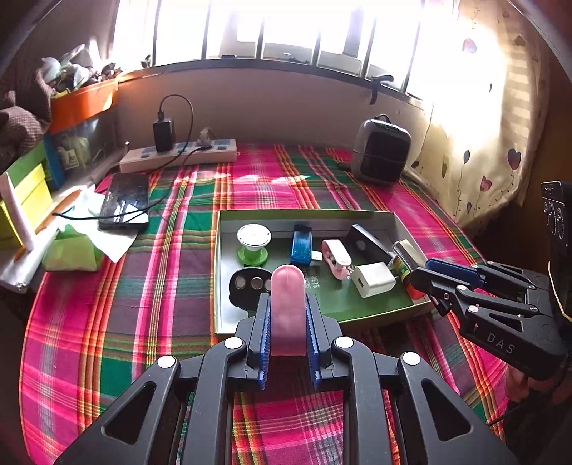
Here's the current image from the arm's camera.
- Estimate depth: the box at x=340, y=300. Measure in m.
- Approx. 0.219 m.
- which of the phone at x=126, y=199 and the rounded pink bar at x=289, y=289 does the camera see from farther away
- The phone.
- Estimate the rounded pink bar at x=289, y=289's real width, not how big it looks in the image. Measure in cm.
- Approx. 1.7 cm.
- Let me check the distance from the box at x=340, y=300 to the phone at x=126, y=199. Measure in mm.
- Approx. 323 mm.
